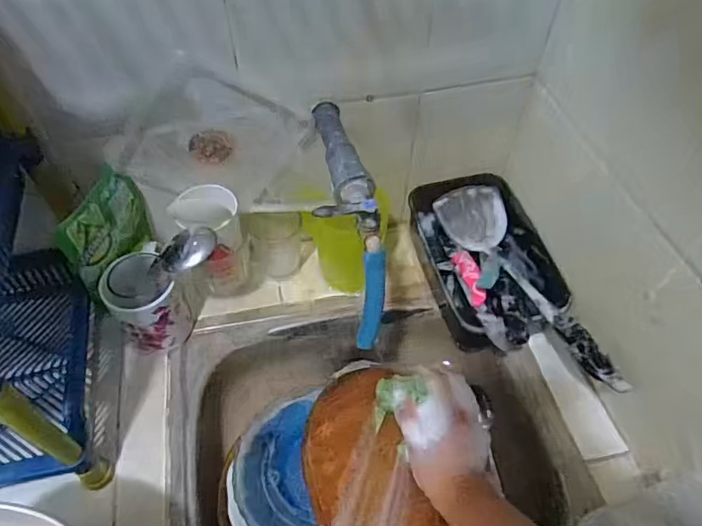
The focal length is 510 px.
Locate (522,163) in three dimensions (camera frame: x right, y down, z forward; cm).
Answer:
(21.5, -12.5, 63.8)

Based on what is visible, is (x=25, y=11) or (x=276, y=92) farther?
(x=276, y=92)

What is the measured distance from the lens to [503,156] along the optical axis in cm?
67.5

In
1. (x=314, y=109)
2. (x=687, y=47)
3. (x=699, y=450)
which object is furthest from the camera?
(x=314, y=109)

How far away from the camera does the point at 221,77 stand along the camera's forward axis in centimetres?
51.0

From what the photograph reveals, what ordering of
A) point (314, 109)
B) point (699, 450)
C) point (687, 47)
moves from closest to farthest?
point (687, 47)
point (699, 450)
point (314, 109)

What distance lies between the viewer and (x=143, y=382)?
0.593 meters

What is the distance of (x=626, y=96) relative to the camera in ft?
1.540

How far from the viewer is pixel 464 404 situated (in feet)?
1.577

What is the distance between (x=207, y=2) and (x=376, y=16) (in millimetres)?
161

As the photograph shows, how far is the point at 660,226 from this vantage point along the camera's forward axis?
454 mm

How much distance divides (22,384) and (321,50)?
0.447 meters

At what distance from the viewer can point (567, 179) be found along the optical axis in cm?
56.0

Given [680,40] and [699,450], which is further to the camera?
[699,450]

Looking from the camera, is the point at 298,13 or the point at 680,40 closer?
the point at 680,40

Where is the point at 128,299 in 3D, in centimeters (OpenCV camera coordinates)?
(-24.9, 4.1, 56.9)

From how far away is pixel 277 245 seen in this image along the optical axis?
2.256 ft

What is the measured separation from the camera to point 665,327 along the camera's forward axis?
1.546ft

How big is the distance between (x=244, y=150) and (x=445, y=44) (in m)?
0.246

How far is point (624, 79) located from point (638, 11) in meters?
0.056

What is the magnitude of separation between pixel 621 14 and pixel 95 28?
0.470m

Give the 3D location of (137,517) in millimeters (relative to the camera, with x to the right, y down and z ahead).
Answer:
(-213, 254, 507)

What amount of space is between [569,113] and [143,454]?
58.3cm
